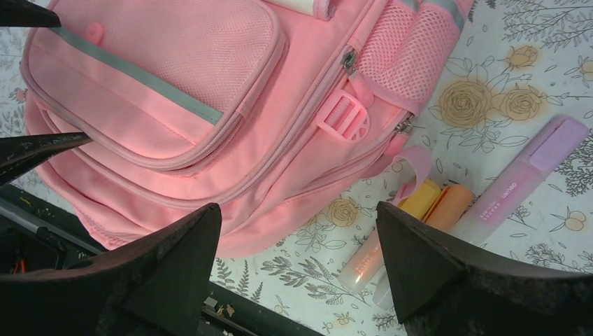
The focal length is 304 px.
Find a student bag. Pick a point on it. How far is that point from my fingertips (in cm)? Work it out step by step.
Where the fingertips would meet: pixel (297, 208), depth ≈ 14.9 cm
Student bag: pixel (211, 140), depth ≈ 20.4 cm
Forward = object depth - fingertip depth = 20.4 - 14.9 = 5.5 cm
Right of the fingertips ≈ -5.9 cm
Down from the fingertips ≈ -3.9 cm
Total distance = √(forward² + right² + down²) = √(5.5² + (-5.9)² + (-3.9)²) = 9.0 cm
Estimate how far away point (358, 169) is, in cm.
25.3
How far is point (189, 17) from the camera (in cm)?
22.4
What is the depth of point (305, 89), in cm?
21.4
